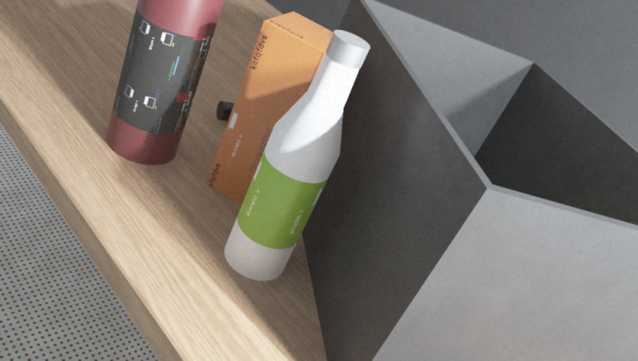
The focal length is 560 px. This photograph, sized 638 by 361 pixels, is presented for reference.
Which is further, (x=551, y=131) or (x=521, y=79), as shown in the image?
(x=521, y=79)

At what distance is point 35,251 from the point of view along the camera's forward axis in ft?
4.091

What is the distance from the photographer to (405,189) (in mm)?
415

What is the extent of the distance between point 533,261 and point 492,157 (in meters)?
0.396

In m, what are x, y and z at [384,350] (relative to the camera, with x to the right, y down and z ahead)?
(0.046, 0.120, 0.398)

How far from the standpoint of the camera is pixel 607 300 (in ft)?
1.325

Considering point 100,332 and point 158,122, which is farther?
point 100,332

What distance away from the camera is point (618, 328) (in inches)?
16.76

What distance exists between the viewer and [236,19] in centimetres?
109.6

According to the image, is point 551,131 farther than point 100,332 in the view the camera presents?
No

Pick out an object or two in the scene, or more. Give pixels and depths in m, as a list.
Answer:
- box (266, 97): 0.544 m
- bottle (295, 165): 0.454 m

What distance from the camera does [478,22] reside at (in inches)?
39.95

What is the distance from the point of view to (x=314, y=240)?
0.564 metres

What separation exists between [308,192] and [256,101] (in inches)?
5.04

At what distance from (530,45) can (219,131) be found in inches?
22.45

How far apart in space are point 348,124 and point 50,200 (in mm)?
1095

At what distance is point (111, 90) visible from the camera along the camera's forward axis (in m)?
0.692

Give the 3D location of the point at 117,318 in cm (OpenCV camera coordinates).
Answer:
(-42.4, 29.1, 118.8)
